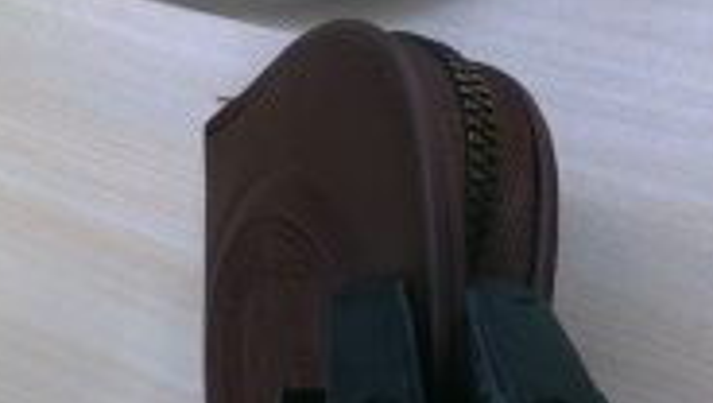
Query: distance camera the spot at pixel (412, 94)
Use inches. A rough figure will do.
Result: 4
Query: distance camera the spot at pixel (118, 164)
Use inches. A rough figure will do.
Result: 8
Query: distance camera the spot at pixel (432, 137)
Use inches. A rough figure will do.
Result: 4
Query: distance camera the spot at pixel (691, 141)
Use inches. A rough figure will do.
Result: 7
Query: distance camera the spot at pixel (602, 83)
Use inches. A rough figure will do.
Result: 7
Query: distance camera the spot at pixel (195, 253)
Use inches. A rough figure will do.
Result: 8
